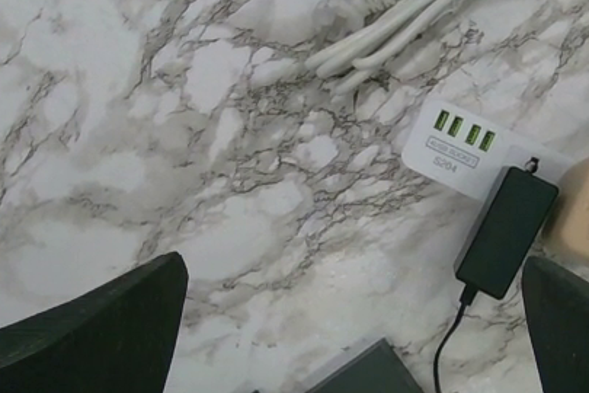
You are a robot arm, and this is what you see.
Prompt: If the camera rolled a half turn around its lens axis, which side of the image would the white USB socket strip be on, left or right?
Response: Left.

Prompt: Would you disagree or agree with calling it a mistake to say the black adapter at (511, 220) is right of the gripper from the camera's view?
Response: Disagree.

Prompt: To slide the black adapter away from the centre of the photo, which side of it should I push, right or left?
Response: Left.

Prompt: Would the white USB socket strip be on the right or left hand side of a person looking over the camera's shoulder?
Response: Right.

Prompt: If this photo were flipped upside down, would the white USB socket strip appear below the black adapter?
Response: Yes.

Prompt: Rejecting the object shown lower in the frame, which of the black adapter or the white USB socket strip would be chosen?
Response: The white USB socket strip.

